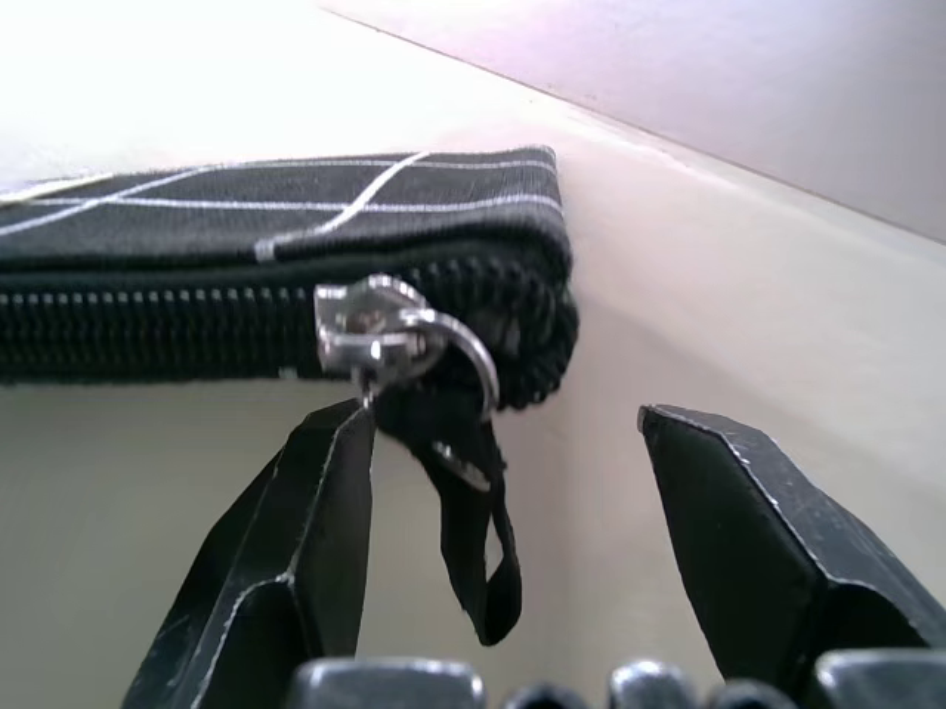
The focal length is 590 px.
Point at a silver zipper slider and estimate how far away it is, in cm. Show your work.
Position in the image: (370, 333)
Edge pixels: (315, 327), (491, 357)
Apparent size = √((491 - 315)² + (357 - 327)²) = 179 px
Real size ≈ 2.5 cm
Depth = focal length · real size / apparent size = 590 · 2.5 / 179 = 8.2 cm
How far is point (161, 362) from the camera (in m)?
0.086
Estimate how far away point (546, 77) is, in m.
0.183
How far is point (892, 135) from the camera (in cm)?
14.9
